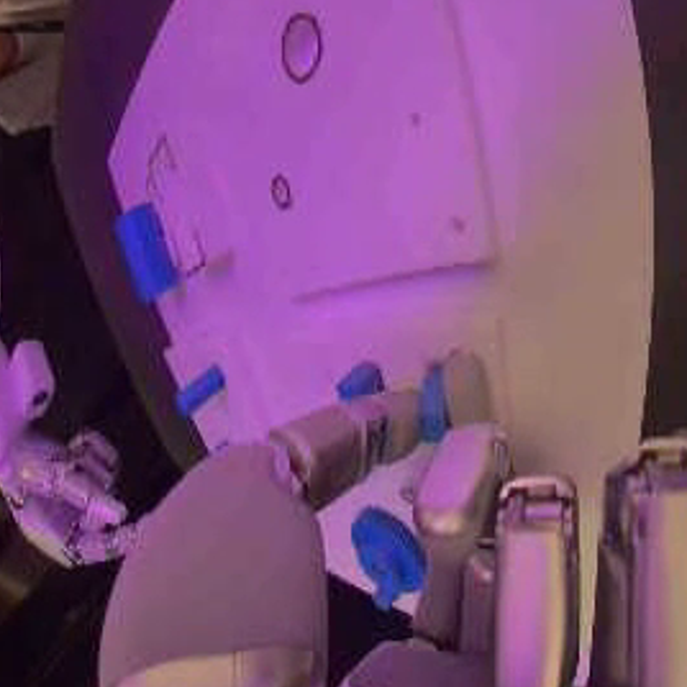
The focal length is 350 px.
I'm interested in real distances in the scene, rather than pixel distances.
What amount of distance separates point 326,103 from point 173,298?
216 millimetres

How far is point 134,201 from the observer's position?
0.937 feet

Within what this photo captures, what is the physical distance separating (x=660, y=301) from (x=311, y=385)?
0.573 feet

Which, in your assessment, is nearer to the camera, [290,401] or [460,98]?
[460,98]

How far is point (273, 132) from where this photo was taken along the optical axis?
158mm

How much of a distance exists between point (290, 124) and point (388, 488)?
16.5 cm

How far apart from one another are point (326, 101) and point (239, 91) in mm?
58

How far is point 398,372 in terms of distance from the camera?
0.531ft

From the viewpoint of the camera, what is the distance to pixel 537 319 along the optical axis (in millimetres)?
115

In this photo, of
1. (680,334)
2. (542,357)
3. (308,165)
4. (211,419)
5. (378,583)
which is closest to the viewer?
(680,334)

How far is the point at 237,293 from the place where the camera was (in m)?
0.22

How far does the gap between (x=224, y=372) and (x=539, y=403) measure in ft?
0.75

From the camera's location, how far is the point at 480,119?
10.5 cm

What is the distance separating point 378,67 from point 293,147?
1.97 inches

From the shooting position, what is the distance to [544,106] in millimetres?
92

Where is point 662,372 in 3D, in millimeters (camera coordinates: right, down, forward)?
(109, 2, 90)

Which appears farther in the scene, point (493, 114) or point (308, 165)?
point (308, 165)

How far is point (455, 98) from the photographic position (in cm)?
10.6

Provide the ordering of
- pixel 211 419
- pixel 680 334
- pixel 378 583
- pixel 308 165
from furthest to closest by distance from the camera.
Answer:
pixel 211 419, pixel 378 583, pixel 308 165, pixel 680 334

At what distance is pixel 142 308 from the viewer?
0.36m

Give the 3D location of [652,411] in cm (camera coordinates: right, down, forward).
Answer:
(11.1, 1.3, 9.4)

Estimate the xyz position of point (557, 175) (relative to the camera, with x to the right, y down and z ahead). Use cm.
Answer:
(6.5, -4.6, 9.6)
